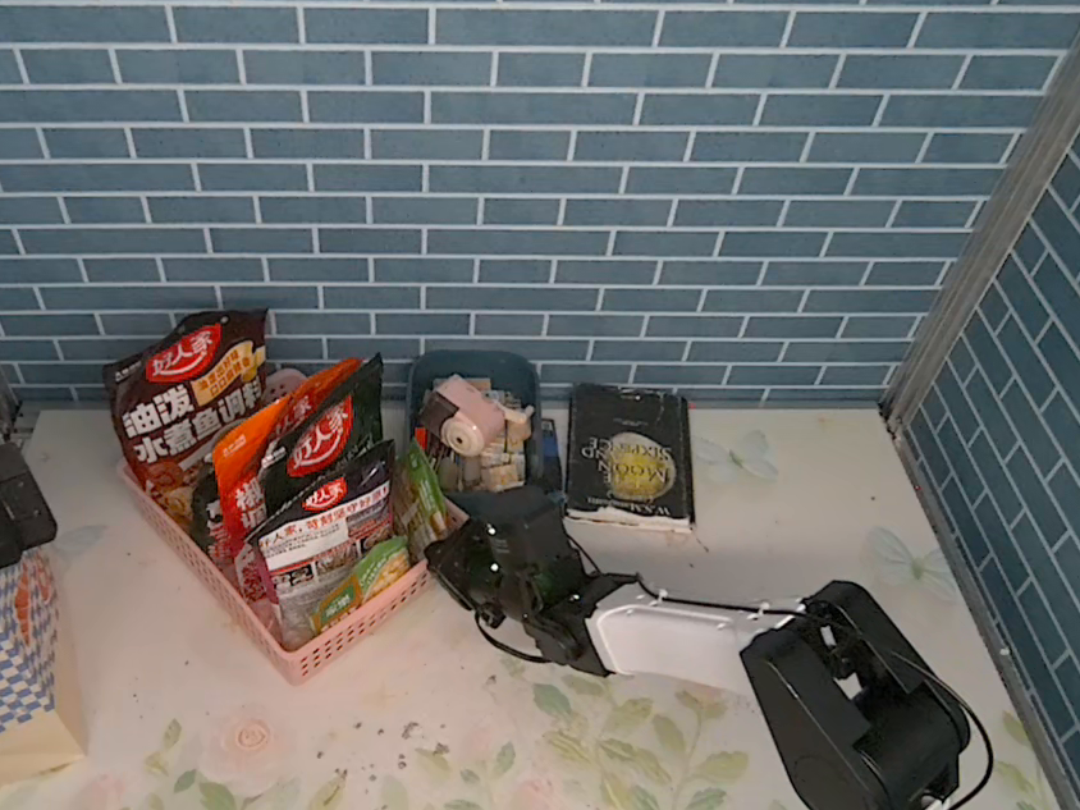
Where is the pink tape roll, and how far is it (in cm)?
(476, 424), 111.3 cm
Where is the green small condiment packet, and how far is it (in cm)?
(371, 568), 93.2 cm
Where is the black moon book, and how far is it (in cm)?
(628, 448), 116.8 cm
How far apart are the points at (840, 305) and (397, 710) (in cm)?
73.7
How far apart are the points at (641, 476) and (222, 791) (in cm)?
60.4
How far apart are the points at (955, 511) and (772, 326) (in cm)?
32.3
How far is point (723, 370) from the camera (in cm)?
123.8
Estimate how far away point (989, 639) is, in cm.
108.6
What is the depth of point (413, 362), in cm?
120.7
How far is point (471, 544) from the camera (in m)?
0.895
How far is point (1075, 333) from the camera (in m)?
0.953
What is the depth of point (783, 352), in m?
1.218
